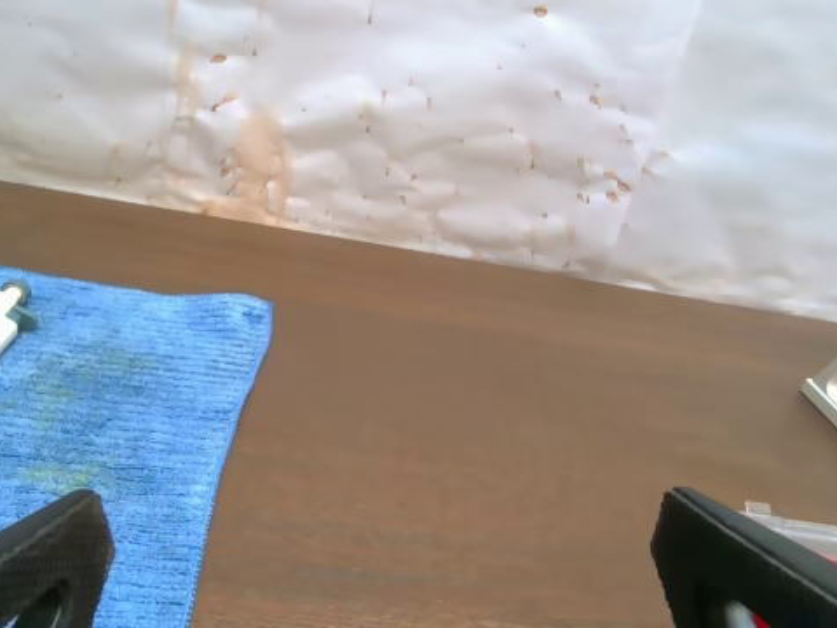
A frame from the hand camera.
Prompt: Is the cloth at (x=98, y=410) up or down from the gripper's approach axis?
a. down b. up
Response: a. down

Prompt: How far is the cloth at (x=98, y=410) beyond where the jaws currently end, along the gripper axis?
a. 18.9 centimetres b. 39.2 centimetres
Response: a. 18.9 centimetres

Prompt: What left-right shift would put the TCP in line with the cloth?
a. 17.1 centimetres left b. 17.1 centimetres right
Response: a. 17.1 centimetres left

